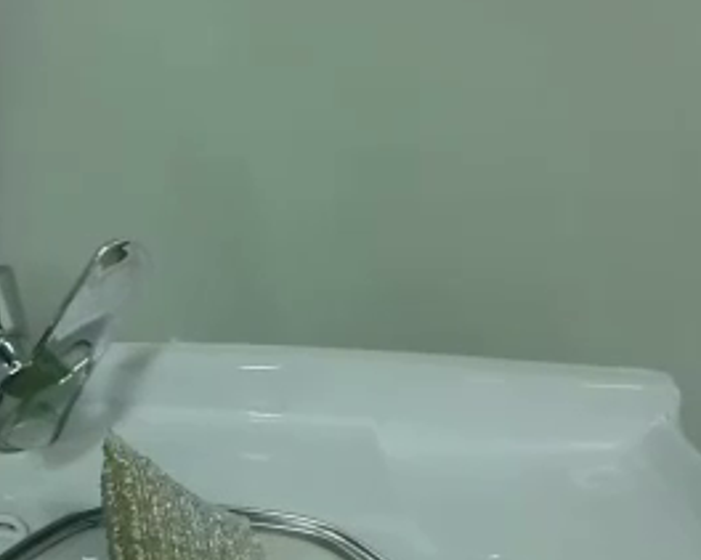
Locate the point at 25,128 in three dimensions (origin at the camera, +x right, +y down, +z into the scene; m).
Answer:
(-0.291, -0.174, 0.313)

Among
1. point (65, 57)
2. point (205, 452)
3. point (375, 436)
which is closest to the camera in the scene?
point (205, 452)

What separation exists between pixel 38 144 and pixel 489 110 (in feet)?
1.42

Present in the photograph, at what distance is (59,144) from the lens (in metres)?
0.33

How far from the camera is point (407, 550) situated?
18.2 centimetres

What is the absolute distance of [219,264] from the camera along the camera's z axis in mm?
386

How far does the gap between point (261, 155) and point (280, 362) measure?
8.25 inches

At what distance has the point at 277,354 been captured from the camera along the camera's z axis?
0.26m

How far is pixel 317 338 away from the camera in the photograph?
420 mm

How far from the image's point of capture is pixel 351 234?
0.41 meters

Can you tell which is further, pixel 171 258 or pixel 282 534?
pixel 171 258

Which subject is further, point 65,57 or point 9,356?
point 65,57

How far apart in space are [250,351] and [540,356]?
0.37m

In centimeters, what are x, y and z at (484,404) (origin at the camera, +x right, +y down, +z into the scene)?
(9.7, 8.1, 29.1)

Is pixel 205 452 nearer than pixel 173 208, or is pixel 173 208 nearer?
pixel 205 452

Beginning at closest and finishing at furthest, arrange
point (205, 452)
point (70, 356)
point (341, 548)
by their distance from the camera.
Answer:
1. point (70, 356)
2. point (341, 548)
3. point (205, 452)

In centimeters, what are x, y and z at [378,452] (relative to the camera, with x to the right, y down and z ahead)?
(2.2, 10.4, 24.5)

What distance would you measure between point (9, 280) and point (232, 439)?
16.1 centimetres

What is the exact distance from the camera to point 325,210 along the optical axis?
40.3 centimetres

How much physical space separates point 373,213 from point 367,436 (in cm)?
22.7

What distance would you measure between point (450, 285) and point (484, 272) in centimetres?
4.0

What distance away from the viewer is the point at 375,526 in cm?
18.9

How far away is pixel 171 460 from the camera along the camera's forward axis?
0.19 metres
